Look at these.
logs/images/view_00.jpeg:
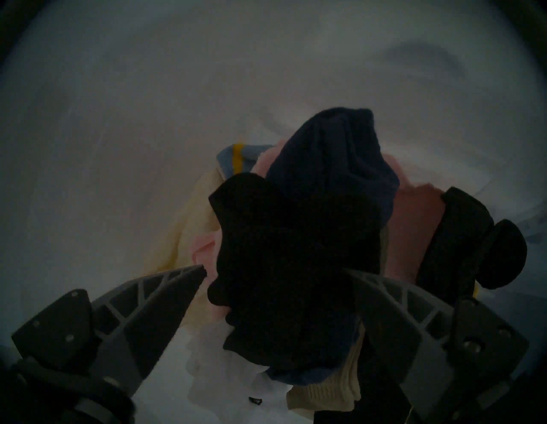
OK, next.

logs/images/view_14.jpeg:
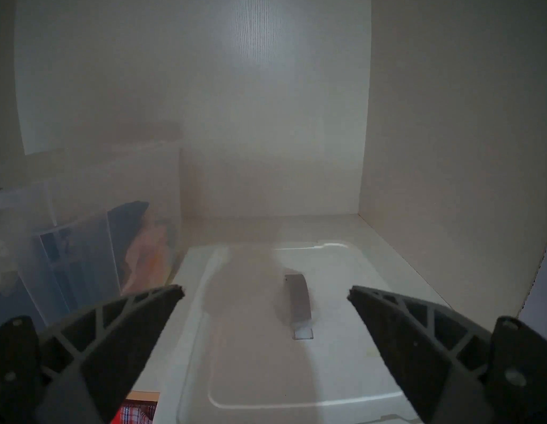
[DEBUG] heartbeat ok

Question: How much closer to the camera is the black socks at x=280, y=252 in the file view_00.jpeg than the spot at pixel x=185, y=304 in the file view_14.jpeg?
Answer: 26.5 centimetres

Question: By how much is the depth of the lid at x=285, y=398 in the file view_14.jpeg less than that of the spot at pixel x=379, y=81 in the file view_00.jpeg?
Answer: 3.9 centimetres

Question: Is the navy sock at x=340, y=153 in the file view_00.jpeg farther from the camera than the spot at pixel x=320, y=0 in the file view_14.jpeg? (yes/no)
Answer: no

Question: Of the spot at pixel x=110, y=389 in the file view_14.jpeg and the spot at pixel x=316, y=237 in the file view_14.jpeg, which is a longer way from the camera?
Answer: the spot at pixel x=316, y=237 in the file view_14.jpeg

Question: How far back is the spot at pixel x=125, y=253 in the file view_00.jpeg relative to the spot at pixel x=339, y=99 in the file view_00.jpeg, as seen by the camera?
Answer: 9.0 centimetres

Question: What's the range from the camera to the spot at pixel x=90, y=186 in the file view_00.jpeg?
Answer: 34.4 centimetres

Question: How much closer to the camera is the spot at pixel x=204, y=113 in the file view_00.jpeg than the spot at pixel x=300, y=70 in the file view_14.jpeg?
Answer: 19.8 centimetres

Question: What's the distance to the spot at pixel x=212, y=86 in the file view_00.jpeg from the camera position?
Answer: 41.9 centimetres

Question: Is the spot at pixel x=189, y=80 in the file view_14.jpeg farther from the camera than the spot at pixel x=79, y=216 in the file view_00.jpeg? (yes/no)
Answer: yes

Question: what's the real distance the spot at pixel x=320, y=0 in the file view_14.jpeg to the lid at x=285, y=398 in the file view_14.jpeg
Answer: 75.3 centimetres

